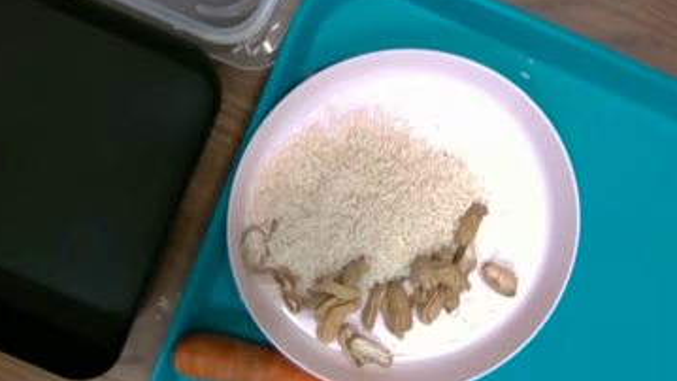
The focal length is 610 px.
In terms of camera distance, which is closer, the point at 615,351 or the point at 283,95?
the point at 283,95

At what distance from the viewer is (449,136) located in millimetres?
339

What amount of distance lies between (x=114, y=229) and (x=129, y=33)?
0.108m

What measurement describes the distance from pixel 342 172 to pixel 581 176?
0.134 metres

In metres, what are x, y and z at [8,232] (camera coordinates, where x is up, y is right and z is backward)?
(-0.024, -0.190, -0.336)

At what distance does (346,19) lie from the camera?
0.336 meters

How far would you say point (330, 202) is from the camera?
0.335 metres

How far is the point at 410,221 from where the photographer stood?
33.7cm

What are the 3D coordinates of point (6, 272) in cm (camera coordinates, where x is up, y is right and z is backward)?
(-4.7, -19.3, -33.8)

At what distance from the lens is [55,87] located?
13.03 inches

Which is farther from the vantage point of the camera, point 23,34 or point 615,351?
point 615,351

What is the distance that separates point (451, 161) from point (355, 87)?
65mm

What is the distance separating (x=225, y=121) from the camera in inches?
13.36

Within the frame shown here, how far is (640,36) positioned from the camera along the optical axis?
0.349 meters

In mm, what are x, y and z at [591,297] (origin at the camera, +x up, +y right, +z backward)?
(-62, 144, -358)

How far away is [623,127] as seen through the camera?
351 mm

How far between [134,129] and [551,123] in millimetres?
229

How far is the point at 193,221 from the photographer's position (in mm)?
343

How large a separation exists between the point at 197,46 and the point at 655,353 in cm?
31.4

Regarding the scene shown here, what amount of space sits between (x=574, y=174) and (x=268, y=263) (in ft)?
0.577
